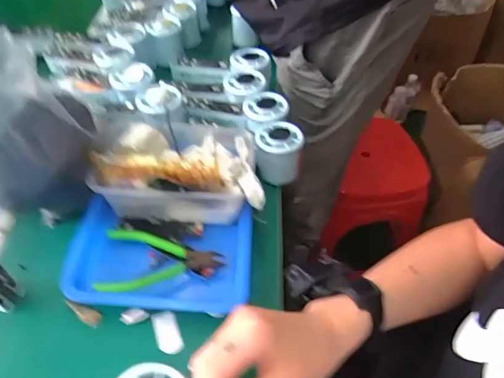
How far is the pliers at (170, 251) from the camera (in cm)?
39.0
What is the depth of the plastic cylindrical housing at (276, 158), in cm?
48.6
